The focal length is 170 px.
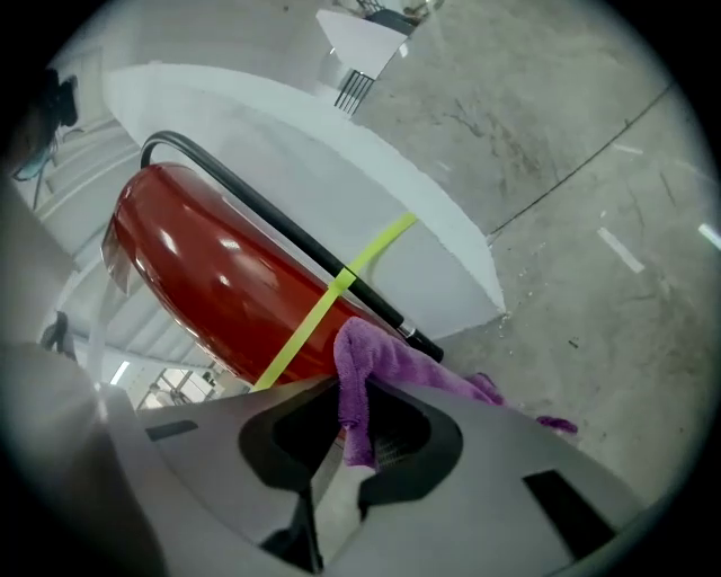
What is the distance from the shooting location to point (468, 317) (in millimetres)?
157

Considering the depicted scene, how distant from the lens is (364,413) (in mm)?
95

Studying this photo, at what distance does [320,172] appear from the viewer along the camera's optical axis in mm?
123

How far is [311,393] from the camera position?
0.08 meters

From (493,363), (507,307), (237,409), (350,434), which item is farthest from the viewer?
(507,307)

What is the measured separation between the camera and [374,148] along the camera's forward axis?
6.59 inches

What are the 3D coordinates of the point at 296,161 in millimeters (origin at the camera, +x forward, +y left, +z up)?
(122, 54, 111)

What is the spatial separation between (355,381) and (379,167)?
173mm

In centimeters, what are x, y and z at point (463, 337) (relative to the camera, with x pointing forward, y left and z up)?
(16.5, -11.4, -5.2)

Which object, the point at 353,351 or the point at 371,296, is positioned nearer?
the point at 353,351

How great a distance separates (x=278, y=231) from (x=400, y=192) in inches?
4.10

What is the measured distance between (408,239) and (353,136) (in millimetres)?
139

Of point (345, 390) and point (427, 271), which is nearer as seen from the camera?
point (345, 390)

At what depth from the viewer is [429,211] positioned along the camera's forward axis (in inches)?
5.62

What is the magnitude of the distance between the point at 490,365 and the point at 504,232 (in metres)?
0.21

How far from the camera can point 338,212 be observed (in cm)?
14.1

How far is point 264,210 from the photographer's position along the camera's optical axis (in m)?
0.12

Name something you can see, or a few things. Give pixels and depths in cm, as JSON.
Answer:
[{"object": "cloth", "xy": [383, 366], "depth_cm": 10.5}, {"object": "hose", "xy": [288, 228], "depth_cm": 12.4}]
